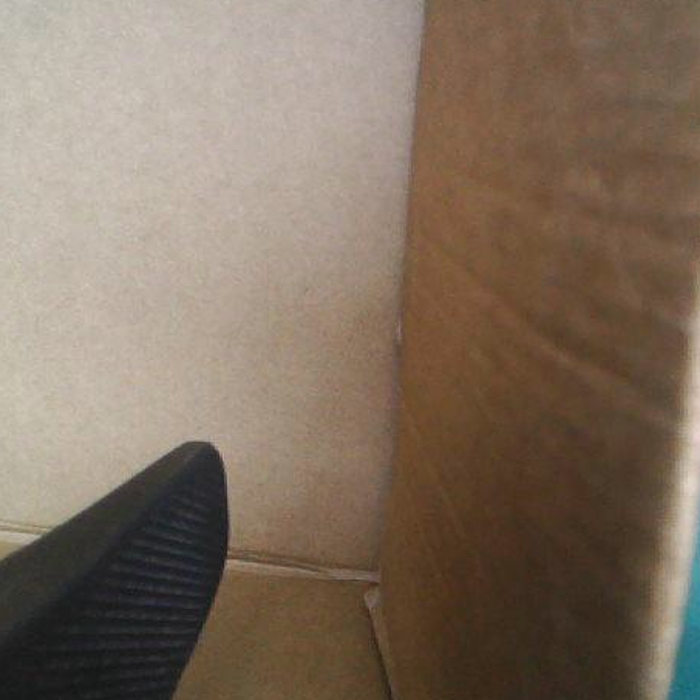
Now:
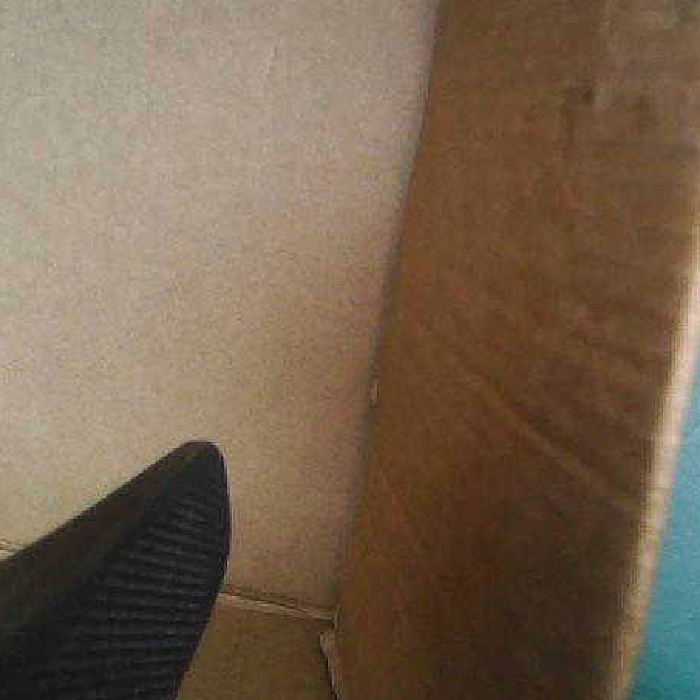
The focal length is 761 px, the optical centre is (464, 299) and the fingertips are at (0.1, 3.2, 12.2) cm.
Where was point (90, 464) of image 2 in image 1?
[85, 434]
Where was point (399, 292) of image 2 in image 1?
[411, 216]
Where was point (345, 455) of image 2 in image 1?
[367, 402]
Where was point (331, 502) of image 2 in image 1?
[355, 455]
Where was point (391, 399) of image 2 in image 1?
[413, 335]
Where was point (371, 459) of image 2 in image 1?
[401, 402]
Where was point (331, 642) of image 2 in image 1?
[375, 599]
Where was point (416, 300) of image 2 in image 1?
[426, 219]
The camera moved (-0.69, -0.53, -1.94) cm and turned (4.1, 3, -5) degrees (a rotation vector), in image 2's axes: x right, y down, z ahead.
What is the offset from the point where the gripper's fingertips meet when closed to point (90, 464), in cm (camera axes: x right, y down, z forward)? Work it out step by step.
Match in image 1: (85, 434)
Lens distortion: small
With the camera's turn undone = (85, 434) rotated by (-4.1, -3, 5) degrees = (15, 459)
Shift in x = 15 − 90 = -75 px
Pixels from centre = 15 − 464 = -449 px
Depth = (focal length × move right − pixels from centre × move ahead) / shift = (761 × (-0.69) − (-449) × (-1.94)) / (-75) = (-525.09 − 871.06) / (-75) = -1396.15 / (-75) = 18.6 cm
Right of the camera = (x − centre x) × depth / focal length = (90 − 464) × 18.6 / 761 = -9.1 cm
Down from the camera = (y − centre y) × depth / focal length = (464 − 299) × 18.6 / 761 = 4.0 cm
From the fingertips = (right, down, depth) − fingertips = (-9.1, 4.0, 18.6) − (0.1, 3.2, 12.2) = (-9.2, 0.8, 6.4) cm
Between the fingers? no
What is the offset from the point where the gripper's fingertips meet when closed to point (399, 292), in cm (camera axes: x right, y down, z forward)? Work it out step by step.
Match in image 1: (411, 216)
Lens distortion: small
With the camera's turn undone = (411, 216) rotated by (-4.1, -3, 5) degrees = (376, 264)
Shift in y = 264 − 292 = -28 px
Pixels from centre = 264 − 299 = -35 px
Depth = (focal length × move down − pixels from centre × move ahead) / shift = (761 × (-0.53) − (-35) × (-1.94)) / (-28) = (-403.33 − 67.9) / (-28) = -471.23 / (-28) = 16.8 cm
Right of the camera = (x − centre x) × depth / focal length = (399 − 464) × 16.8 / 761 = -1.4 cm
Down from the camera = (y − centre y) × depth / focal length = (292 − 299) × 16.8 / 761 = -0.2 cm
From the fingertips = (right, down, depth) − fingertips = (-1.4, -0.2, 16.8) − (0.1, 3.2, 12.2) = (-1.5, -3.4, 4.6) cm
Between the fingers? no
